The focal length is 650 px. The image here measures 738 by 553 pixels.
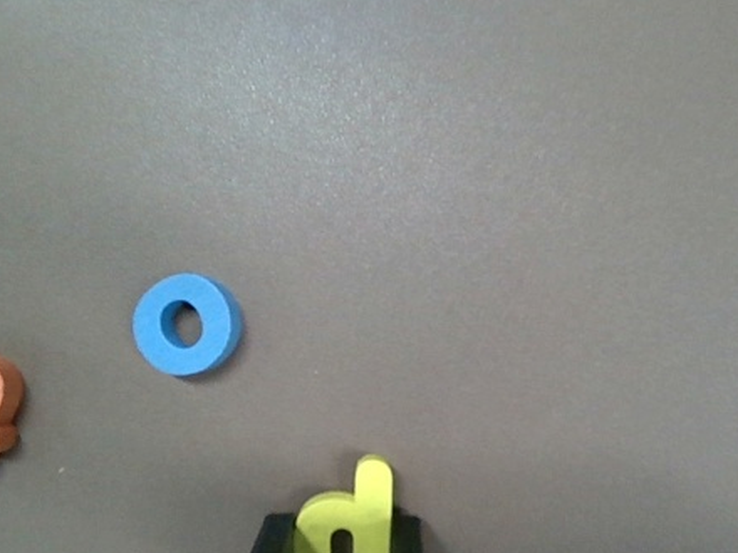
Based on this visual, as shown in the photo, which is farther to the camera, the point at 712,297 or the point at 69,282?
the point at 69,282

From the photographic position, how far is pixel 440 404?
15.8 cm

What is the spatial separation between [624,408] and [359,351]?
0.066 m

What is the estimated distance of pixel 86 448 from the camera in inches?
6.62

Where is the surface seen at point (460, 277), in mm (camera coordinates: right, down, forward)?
(23, 0, 160)

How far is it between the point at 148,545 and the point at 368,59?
137mm

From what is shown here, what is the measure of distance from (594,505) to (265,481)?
3.19 inches

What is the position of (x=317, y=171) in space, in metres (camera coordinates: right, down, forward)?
(-0.013, -0.026, 0.168)

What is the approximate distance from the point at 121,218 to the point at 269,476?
0.078 meters

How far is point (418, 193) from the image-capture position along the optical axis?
0.164 meters

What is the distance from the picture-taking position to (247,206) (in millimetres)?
169

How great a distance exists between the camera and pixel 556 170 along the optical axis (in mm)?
160

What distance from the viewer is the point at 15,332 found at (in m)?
0.174

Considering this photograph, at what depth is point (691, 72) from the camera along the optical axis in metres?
0.158

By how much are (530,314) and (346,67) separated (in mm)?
78

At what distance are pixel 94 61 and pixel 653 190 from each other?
0.486ft

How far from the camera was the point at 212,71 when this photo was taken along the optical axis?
174mm

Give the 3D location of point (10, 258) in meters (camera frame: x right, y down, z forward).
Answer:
(-0.096, -0.005, 0.176)

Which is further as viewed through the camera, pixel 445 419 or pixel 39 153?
pixel 39 153

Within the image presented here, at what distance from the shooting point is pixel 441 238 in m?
0.162
